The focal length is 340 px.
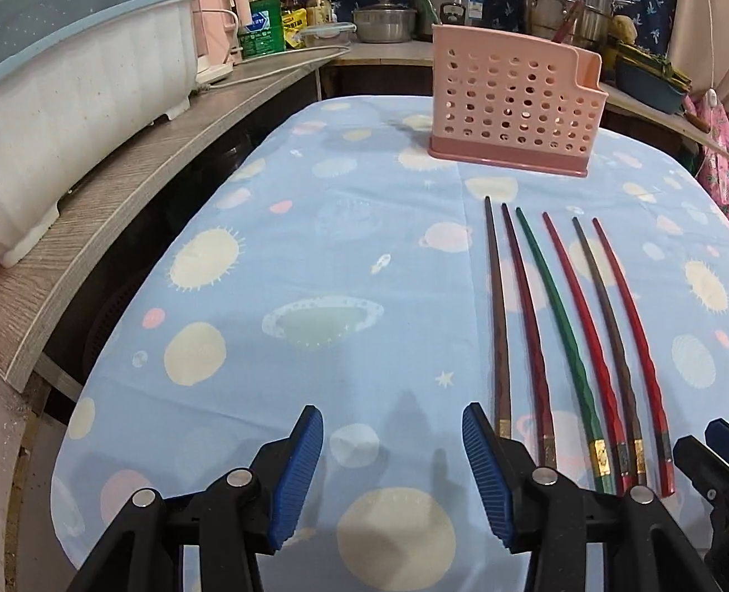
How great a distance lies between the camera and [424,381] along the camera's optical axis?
177 mm

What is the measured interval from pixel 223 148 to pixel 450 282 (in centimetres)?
52.6

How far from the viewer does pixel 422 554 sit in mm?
118

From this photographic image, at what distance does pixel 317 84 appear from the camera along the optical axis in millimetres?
665

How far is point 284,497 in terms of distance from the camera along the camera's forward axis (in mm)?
73

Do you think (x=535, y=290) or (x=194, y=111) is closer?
(x=535, y=290)

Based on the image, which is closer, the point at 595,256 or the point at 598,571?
the point at 598,571

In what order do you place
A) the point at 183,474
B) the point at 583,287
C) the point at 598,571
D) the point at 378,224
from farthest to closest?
the point at 378,224 → the point at 583,287 → the point at 183,474 → the point at 598,571

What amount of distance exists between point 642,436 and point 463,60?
0.331 metres

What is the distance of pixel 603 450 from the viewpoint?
133 mm

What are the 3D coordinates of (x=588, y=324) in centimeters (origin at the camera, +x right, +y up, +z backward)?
(14.3, -1.6, -18.6)

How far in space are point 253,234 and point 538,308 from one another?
0.223 m

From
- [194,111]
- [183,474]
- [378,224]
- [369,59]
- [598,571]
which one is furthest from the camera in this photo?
[369,59]

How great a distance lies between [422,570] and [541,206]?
28.9 cm

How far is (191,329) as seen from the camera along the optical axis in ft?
0.697

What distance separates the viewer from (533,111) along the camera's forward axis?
0.895 feet

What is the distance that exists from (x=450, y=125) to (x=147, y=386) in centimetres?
34.7

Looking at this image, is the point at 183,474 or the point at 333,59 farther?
the point at 333,59

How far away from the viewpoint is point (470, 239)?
9.69 inches

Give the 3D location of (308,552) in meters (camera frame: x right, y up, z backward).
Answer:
(-0.028, -0.116, -0.123)

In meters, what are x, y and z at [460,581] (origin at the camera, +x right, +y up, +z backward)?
(0.040, -0.125, -0.107)

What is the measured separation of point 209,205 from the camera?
0.313 metres

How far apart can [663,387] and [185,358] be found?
311 mm
